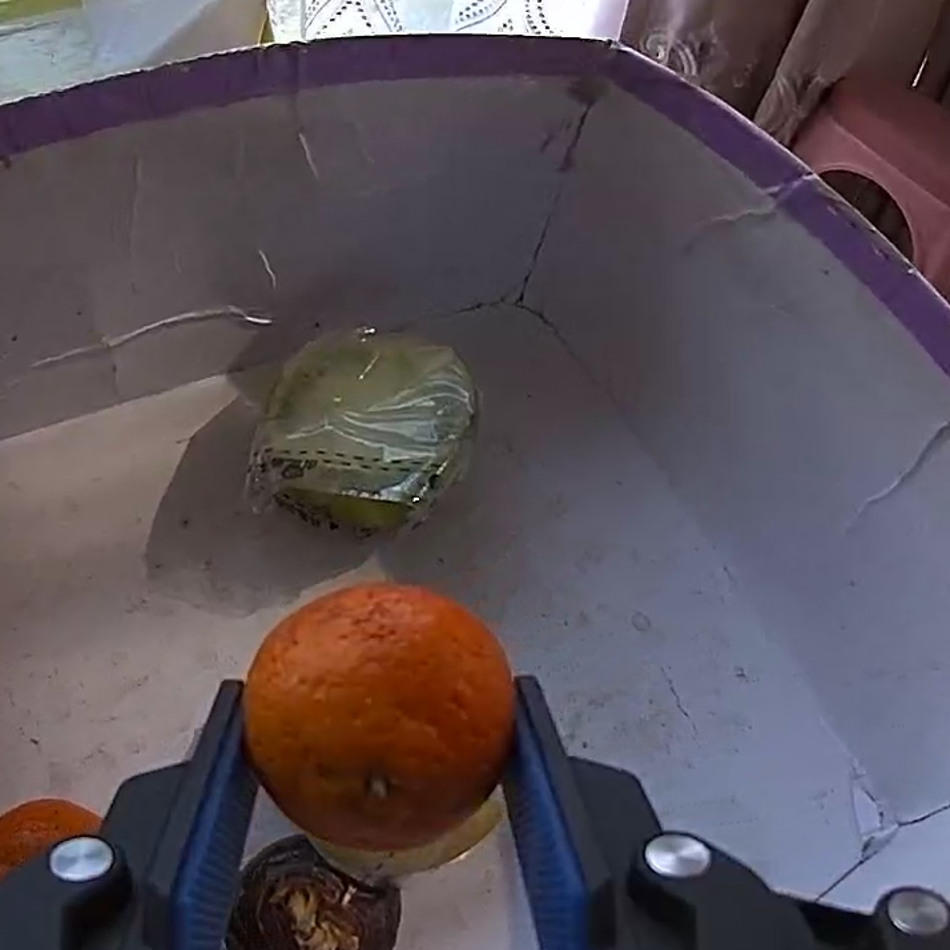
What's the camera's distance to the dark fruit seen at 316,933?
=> About 15.9 centimeters
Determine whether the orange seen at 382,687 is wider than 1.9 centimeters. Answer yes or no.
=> Yes
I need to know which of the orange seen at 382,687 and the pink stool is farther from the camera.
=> The pink stool
